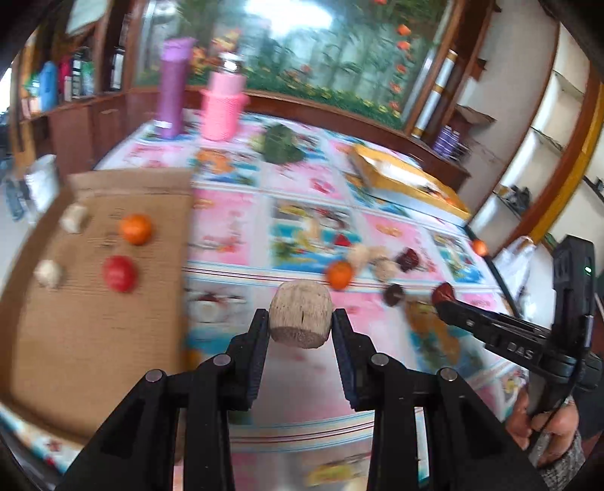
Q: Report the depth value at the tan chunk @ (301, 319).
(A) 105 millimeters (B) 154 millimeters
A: (A) 105 millimeters
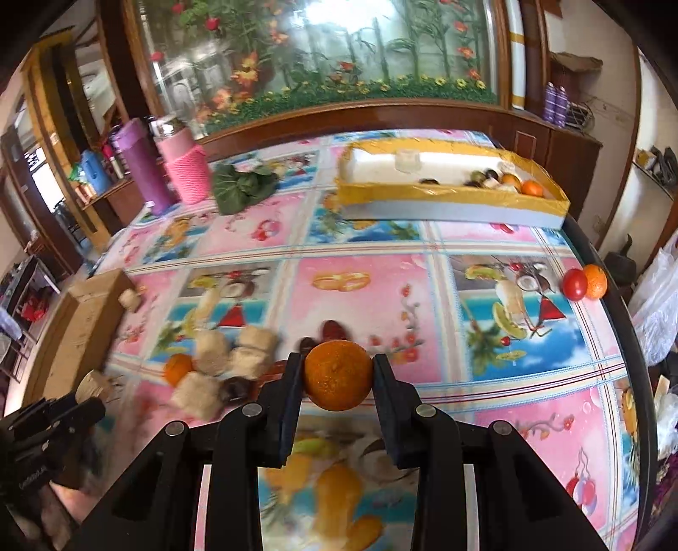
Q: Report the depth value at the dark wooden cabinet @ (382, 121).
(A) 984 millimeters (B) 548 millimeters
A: (A) 984 millimeters
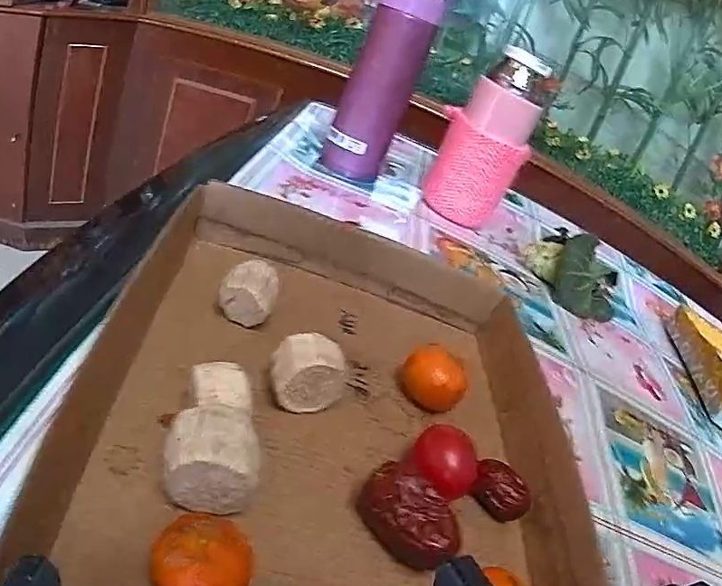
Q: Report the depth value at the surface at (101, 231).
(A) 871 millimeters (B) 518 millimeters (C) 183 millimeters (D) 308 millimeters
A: (D) 308 millimeters
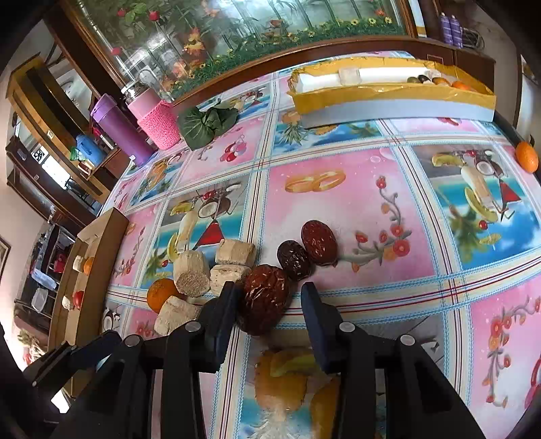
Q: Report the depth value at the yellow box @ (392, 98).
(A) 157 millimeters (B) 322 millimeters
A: (A) 157 millimeters
